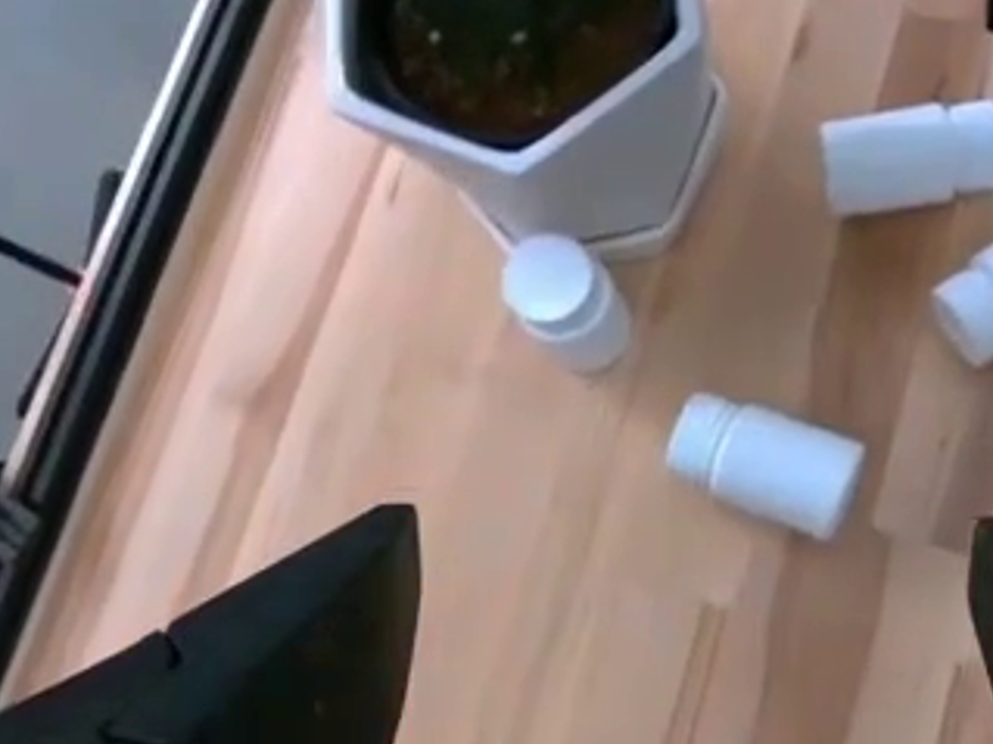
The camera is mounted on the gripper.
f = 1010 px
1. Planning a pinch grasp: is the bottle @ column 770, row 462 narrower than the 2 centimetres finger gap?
nope
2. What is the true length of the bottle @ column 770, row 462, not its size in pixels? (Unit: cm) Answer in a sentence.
It measures roughly 7.1 centimetres.
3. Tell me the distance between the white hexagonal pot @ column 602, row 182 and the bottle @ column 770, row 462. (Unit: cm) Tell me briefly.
Roughly 12.2 centimetres in a straight line.
